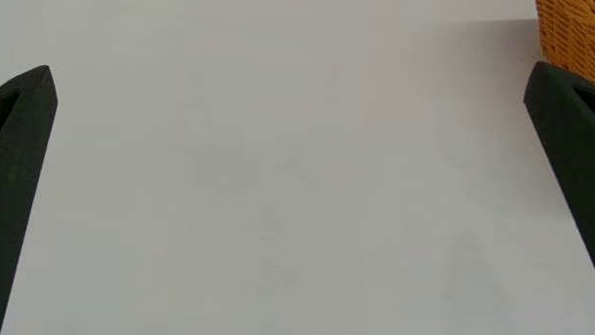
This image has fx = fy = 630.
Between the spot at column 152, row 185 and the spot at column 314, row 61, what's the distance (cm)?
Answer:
about 16.1 cm
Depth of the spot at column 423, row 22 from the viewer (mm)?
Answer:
about 506 mm
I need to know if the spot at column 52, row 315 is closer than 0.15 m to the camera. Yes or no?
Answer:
no
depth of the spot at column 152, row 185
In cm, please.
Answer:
about 37.7 cm
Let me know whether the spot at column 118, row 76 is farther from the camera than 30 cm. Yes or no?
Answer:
yes
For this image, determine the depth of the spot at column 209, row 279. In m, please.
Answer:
about 0.332 m
